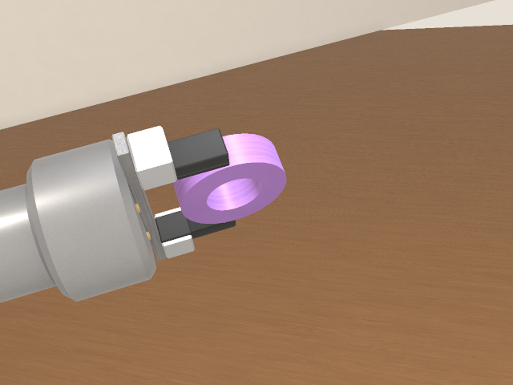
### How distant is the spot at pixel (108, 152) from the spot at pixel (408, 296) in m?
1.59m.

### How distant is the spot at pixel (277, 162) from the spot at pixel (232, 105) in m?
3.13m.

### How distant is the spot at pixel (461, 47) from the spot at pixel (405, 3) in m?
0.77m.

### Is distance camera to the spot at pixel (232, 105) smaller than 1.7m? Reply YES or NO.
NO.

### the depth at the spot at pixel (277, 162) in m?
0.35m.

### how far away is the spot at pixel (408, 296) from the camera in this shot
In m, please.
1.80m.

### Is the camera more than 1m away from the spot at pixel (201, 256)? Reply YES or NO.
YES.

